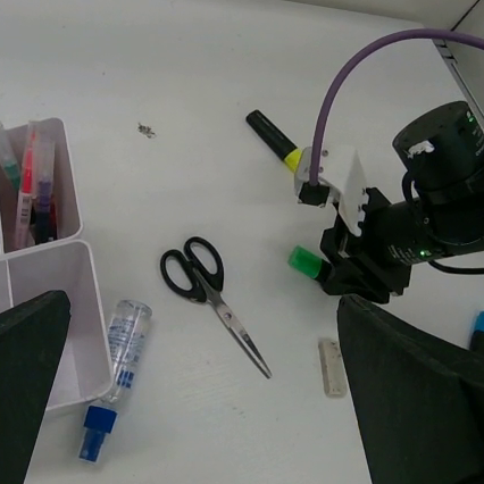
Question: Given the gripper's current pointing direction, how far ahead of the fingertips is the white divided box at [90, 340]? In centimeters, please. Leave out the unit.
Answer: 6.2

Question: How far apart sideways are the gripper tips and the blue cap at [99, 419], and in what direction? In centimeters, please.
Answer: 8.4 to the left

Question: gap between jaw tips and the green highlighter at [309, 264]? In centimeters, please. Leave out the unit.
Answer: 34.4

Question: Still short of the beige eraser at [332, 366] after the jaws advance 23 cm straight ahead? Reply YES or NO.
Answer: NO

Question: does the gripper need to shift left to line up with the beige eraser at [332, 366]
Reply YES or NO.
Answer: NO

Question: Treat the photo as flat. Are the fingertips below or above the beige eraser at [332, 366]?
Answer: above

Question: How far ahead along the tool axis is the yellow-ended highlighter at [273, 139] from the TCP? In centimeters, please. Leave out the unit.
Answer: 37.2

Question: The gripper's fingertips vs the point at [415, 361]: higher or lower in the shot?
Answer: higher

